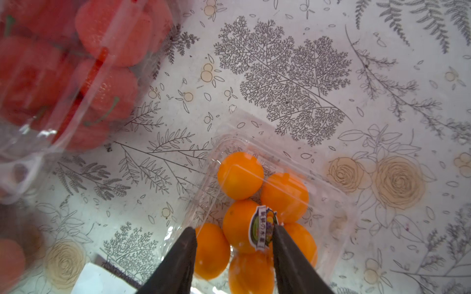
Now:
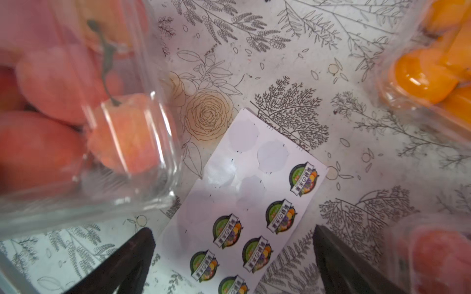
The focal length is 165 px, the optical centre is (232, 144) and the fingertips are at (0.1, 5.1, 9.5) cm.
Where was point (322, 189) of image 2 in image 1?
out of view
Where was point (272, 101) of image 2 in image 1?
[118, 246]
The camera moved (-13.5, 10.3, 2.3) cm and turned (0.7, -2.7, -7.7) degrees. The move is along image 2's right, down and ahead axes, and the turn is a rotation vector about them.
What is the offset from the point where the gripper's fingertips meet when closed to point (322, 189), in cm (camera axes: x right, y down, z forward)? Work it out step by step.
In image 1: out of view, so can't triangulate
Estimated depth ≈ 11.6 cm
Right of the camera ≈ 6.3 cm
Down from the camera ≈ 3.0 cm
Offset = (right, down, depth) − fingertips = (6.3, 3.0, 11.6) − (0.1, 5.1, 9.5) = (6.2, -2.1, 2.1) cm
Between the fingers? no
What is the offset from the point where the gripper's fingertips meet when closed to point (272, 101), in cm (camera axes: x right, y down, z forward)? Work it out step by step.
In image 1: (118, 246)
Lens distortion: small
Without the rotation = (118, 246) rotated by (-0.7, 2.7, 7.7) degrees = (116, 230)
Parallax in x = 116 − 272 = -156 px
Pixels from centre = 116 − 232 = -116 px
Depth = (focal length × move right − pixels from centre × move ahead) ÷ parallax = (165 × (-13.5) − (-116) × 2.3) ÷ (-156) = (-2227.5 − (-266.8)) ÷ (-156) = -1960.7 ÷ (-156) = 12.6 cm
Right of the camera ≈ 3.0 cm
Down from the camera ≈ -3.0 cm
Offset = (right, down, depth) − fingertips = (3.0, -3.0, 12.6) − (0.1, 5.1, 9.5) = (2.9, -8.1, 3.1) cm
Between the fingers? no
